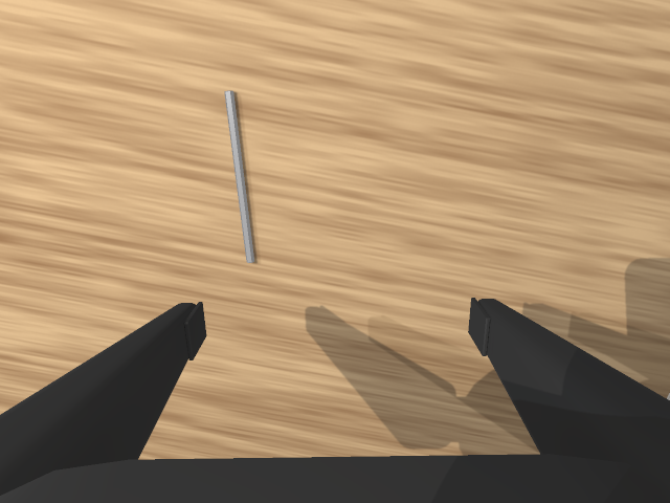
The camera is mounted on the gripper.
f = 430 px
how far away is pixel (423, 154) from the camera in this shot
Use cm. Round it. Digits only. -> 17
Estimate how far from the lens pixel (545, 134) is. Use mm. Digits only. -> 165
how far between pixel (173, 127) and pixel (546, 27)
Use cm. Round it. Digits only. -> 14
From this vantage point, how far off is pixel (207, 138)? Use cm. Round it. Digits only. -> 17
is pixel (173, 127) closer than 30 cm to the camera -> Yes.
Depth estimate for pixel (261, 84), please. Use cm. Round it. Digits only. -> 16
